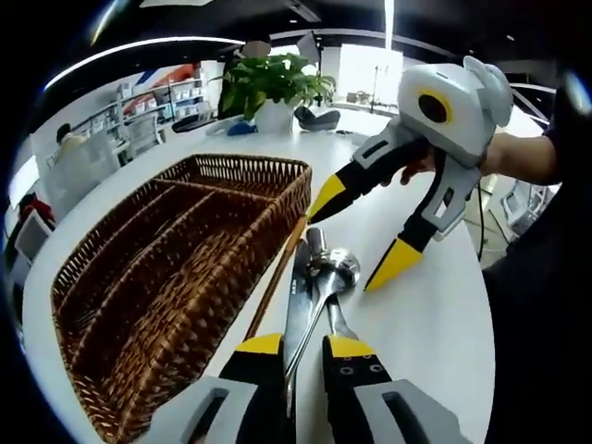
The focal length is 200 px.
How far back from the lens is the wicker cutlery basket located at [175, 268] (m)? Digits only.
0.161

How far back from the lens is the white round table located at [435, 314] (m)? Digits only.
0.141

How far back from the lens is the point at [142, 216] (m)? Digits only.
0.177

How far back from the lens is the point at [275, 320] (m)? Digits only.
0.143

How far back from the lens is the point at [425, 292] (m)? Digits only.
0.159

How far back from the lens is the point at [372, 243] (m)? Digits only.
0.207

